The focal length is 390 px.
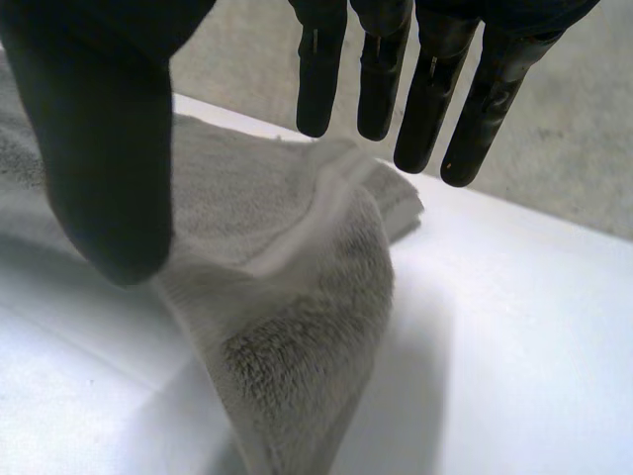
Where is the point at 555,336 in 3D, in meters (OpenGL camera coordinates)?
(0.225, -0.096, -0.359)

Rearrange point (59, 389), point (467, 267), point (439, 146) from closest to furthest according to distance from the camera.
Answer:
1. point (59, 389)
2. point (467, 267)
3. point (439, 146)

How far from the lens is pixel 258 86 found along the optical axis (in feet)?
2.20

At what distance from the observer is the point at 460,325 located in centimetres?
35.1

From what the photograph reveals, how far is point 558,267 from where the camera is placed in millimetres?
450

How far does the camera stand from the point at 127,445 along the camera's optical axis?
9.20 inches

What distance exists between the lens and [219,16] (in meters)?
0.65

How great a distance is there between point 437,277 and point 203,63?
56.1 cm

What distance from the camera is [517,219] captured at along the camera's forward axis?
21.06 inches

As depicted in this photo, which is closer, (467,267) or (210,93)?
(467,267)

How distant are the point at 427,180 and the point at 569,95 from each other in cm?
21.1

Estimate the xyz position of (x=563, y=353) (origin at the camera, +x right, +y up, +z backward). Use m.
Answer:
(0.223, -0.107, -0.344)

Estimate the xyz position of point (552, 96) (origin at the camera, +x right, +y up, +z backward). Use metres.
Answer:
(0.324, 0.186, -0.522)

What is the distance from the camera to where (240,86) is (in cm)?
68.2

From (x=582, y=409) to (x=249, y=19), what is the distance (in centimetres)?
67.3

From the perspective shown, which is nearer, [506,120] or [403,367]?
[403,367]

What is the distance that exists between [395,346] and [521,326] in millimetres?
133

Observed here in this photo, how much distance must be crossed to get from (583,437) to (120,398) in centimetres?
32.8

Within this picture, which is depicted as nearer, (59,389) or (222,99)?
(59,389)

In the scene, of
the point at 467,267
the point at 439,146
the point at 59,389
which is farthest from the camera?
the point at 439,146

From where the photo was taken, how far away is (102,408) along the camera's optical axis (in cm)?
24.9

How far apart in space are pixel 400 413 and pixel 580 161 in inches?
18.24

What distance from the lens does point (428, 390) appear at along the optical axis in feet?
0.96
